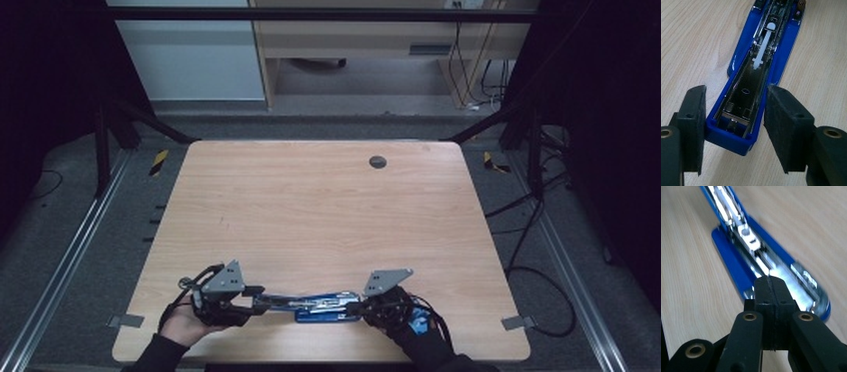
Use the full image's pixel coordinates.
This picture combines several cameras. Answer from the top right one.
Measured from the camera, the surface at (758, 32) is 18.1 cm away.
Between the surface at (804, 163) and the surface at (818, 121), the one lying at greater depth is the surface at (818, 121).
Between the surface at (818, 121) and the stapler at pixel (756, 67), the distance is 8.0 cm.
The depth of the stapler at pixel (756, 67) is 14.8 cm.
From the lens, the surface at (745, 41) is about 19.8 cm away.
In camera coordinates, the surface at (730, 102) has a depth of 10.4 cm.
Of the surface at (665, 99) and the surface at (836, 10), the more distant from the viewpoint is the surface at (836, 10).
